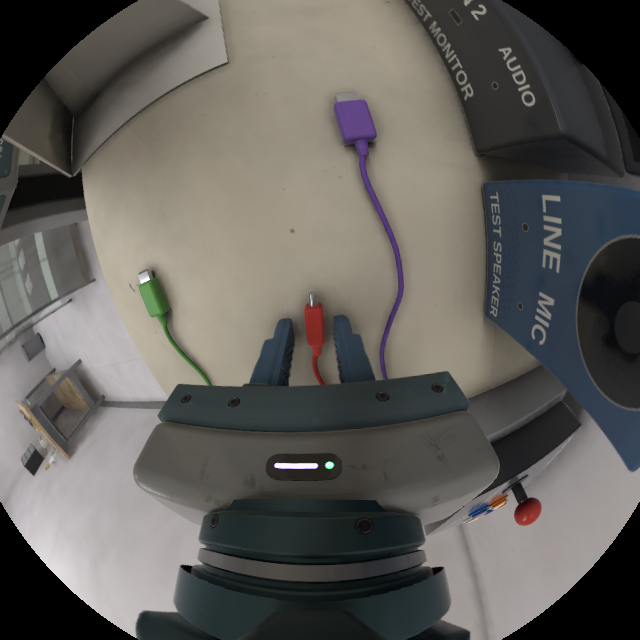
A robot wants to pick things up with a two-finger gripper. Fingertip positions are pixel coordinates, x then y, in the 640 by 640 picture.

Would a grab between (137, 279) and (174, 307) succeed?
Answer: No

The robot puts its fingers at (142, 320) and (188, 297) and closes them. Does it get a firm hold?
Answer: Yes

